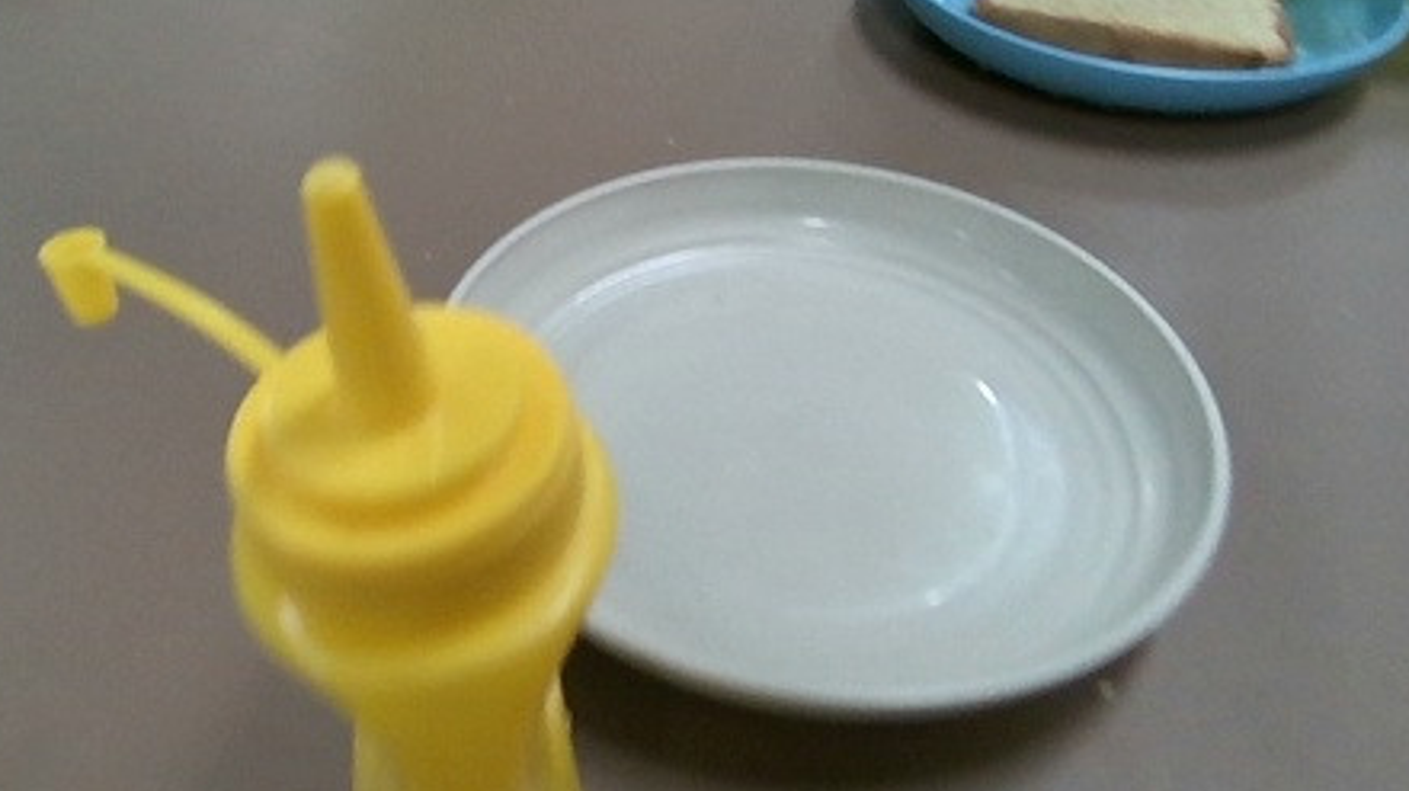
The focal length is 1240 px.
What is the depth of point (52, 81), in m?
0.48
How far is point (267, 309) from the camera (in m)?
0.38
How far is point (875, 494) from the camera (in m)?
0.31
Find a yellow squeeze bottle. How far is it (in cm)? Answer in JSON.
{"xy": [411, 456], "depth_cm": 12.1}
